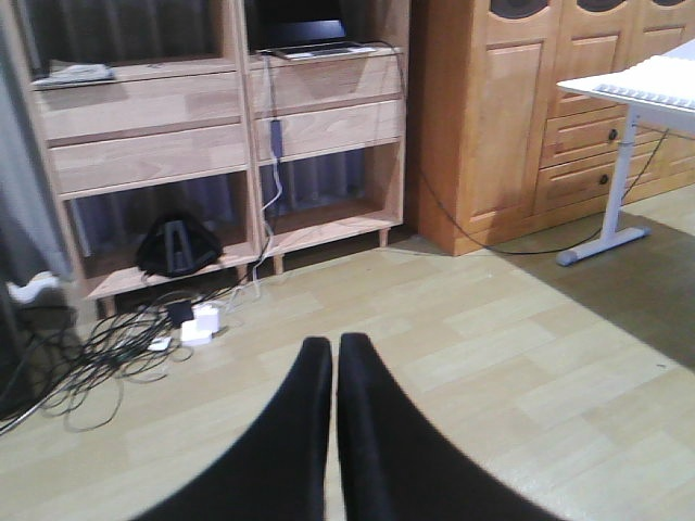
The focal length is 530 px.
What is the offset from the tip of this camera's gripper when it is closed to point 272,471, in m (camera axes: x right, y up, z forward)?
(-0.008, 0.001, -0.052)

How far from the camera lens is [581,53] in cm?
196.2

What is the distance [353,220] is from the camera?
83.45 inches

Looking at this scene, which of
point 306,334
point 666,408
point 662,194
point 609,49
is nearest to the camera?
point 666,408

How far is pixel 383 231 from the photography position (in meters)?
2.144

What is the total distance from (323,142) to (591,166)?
3.855ft

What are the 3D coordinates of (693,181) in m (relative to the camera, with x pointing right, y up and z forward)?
(1.743, 0.276, 2.631)

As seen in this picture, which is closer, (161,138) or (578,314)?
(161,138)

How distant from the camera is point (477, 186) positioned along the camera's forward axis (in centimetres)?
198.2

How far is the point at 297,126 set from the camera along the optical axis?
175.5 centimetres

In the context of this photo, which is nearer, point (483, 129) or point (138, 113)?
point (138, 113)

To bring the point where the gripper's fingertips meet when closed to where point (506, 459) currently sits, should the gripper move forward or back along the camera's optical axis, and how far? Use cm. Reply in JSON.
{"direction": "forward", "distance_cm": 110.2}

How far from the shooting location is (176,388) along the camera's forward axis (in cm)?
147.2

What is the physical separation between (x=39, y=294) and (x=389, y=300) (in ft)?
4.017

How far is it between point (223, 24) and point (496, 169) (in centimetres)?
107.8

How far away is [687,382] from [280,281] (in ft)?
4.132

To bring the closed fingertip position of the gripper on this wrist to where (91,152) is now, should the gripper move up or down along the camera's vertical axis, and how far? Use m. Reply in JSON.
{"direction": "up", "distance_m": 0.273}

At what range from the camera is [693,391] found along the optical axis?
54.64 inches

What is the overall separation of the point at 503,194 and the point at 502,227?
14.2cm

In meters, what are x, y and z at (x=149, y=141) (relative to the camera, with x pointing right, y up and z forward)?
(-0.543, 0.284, 1.580)

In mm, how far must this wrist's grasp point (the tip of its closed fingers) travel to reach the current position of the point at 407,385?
1391

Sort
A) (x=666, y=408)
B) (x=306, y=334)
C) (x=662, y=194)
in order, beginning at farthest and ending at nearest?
1. (x=662, y=194)
2. (x=306, y=334)
3. (x=666, y=408)

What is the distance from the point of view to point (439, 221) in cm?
210.8

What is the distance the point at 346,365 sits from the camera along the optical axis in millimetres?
100

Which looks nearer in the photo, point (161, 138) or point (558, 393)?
point (558, 393)

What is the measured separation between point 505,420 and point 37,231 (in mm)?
1658

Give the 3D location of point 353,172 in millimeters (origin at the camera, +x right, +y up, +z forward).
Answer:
(82, 292, 2358)
